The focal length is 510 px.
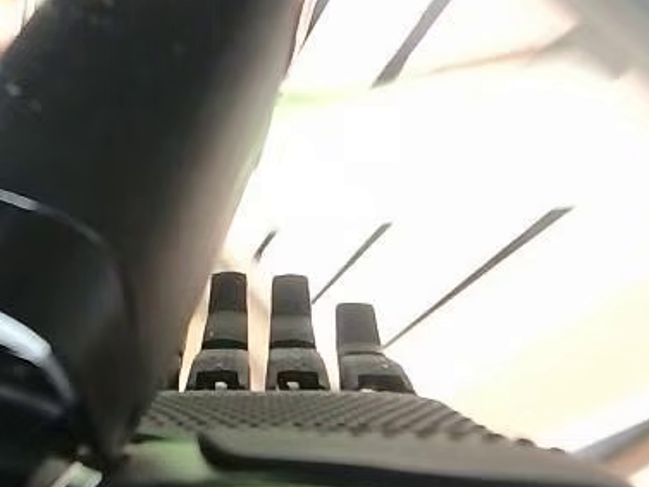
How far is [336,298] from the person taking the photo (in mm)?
491

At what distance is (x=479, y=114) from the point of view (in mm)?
368

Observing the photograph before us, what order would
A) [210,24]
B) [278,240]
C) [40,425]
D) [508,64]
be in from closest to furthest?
[40,425] → [210,24] → [508,64] → [278,240]

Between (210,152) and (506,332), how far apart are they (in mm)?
391

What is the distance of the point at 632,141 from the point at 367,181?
17.3cm

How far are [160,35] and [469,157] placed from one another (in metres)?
0.342

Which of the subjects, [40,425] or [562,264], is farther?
[562,264]

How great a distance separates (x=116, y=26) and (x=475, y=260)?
0.376 metres

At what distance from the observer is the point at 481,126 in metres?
0.370

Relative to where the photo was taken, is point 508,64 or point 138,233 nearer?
point 138,233

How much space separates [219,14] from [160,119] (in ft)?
0.067

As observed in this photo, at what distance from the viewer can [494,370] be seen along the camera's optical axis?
0.407 meters

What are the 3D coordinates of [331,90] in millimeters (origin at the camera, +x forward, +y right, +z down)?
(416, 4, -121)

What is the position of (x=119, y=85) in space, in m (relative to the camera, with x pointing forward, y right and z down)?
(0.059, -0.024, -0.019)

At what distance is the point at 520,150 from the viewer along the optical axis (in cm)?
36.4

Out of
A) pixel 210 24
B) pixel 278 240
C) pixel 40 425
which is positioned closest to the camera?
pixel 40 425

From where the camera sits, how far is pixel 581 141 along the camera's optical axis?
1.129 ft

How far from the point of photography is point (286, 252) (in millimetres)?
501

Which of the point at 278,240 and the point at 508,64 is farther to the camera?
the point at 278,240

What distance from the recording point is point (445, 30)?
35.7cm

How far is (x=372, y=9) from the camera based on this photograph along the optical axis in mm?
377

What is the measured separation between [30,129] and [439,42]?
350 mm

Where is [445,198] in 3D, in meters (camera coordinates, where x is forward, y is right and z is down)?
(0.404, 0.088, -0.033)
